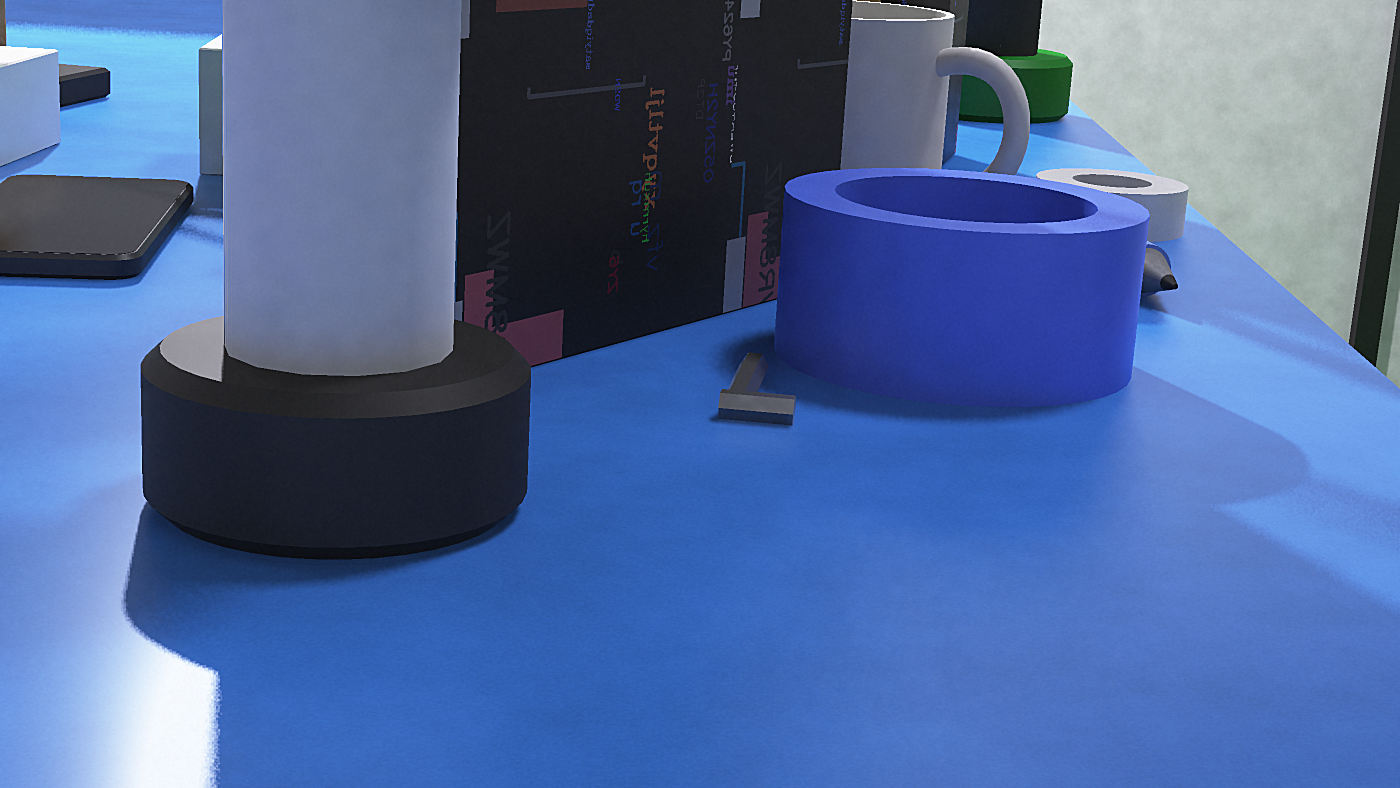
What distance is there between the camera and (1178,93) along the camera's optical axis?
3.828m

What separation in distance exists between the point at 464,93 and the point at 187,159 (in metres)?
0.383

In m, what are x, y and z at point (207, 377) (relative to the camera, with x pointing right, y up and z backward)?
(-0.099, 0.003, -0.414)

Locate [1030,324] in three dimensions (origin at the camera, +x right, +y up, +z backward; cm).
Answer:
(8.9, 1.9, -55.4)

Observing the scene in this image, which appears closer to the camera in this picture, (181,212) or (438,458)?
(438,458)

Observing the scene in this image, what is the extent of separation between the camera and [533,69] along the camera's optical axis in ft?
1.792

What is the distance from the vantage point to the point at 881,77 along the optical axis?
0.746 metres

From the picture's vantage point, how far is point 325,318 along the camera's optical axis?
0.417 metres

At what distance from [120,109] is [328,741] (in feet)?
2.397

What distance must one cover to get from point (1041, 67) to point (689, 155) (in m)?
0.561

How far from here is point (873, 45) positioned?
0.742m

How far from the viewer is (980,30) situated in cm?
113.9

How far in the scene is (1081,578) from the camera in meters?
0.431

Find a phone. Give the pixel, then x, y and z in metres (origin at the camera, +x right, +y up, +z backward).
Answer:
(86, 224), at (-0.205, 0.057, -0.688)

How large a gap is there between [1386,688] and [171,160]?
620 mm

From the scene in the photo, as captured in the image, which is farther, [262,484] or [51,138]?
[51,138]

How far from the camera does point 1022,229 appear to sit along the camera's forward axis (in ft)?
1.812

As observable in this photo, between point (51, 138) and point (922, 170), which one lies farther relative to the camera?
point (51, 138)
